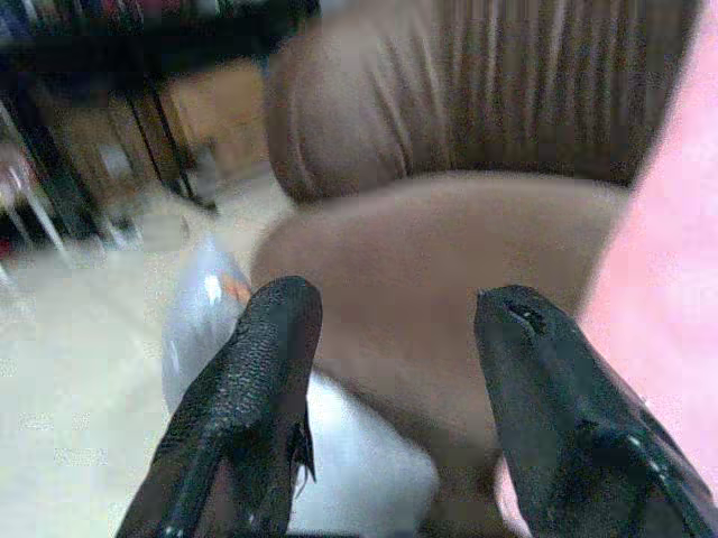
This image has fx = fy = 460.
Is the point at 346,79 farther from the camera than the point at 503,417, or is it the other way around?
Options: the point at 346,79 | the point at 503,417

the point at 346,79

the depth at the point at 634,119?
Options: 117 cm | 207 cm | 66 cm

66 cm

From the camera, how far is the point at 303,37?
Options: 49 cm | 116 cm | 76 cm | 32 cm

76 cm

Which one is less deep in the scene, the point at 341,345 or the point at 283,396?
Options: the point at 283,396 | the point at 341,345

the point at 283,396

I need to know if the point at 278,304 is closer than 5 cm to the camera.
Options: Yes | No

No

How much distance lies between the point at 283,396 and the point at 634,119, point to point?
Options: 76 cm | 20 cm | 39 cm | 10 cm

76 cm

